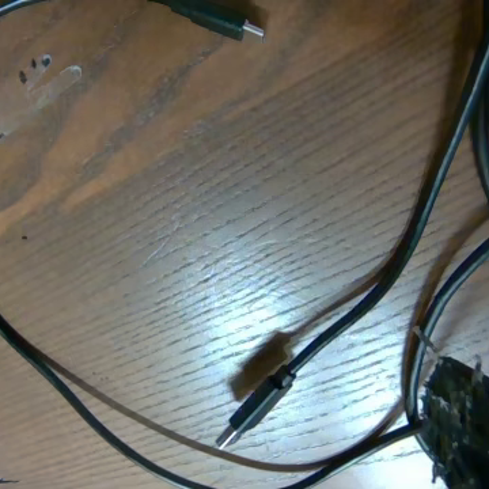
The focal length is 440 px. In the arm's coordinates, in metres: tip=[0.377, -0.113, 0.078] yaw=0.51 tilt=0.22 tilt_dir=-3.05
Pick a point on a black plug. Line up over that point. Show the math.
Black plug: pixel (262, 400)
Where the gripper would land: (241, 257)
Error right in the image ≈ 0.013 m
Error up in the image ≈ -0.057 m
Image right, in the arm's axes = (cos(yaw), sin(yaw)) = (cos(0.51), sin(0.51)) = (0.873, 0.488)
Image up, in the arm's axes = (-sin(yaw), cos(yaw)) = (-0.488, 0.873)
Move = error right · image right + error up · image up = 0.013 · (0.873, 0.488) + (-0.057) · (-0.488, 0.873) = (0.039, -0.043) m
Goal = tip + move = (0.377, -0.113) + (0.039, -0.043) = (0.416, -0.156) m
Distance to move = √(0.039² + (-0.043)²) = 0.058 m
Lined up before the move (within 0.02 m)? 0.058 ≥ 0.02, so no
